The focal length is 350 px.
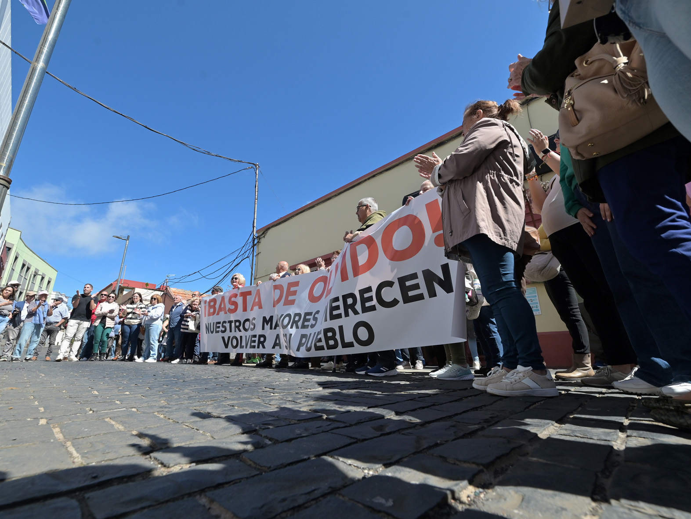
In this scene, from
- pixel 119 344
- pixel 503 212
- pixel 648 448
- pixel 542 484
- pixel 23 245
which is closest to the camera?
pixel 542 484

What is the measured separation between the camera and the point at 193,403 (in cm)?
215

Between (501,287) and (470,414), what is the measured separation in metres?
0.99

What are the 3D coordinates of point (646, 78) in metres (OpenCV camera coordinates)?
(1.22, -0.74, 1.46)

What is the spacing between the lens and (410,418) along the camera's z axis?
1.64 metres

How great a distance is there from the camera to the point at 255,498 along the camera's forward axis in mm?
801

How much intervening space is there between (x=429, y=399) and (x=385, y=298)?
72.8 inches

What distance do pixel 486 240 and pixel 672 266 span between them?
1.08 m

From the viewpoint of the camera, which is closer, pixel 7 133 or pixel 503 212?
pixel 503 212

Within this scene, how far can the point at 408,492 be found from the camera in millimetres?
831

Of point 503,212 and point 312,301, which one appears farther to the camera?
point 312,301

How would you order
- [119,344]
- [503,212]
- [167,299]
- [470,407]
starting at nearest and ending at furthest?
[470,407], [503,212], [167,299], [119,344]

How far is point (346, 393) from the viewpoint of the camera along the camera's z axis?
252 cm

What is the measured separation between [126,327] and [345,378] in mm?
9876

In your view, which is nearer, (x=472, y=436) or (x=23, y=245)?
(x=472, y=436)

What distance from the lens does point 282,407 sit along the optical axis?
1.96 m

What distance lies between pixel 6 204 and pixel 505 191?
24634 millimetres

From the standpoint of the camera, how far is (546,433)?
1.32 meters

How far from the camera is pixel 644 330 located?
2182mm

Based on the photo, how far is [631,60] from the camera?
1527mm

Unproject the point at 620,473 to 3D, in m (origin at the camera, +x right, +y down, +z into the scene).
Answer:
(0.70, 0.55, 0.91)

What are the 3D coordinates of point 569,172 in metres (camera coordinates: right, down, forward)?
(1.34, -0.52, 2.14)

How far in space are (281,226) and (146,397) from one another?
43.0ft
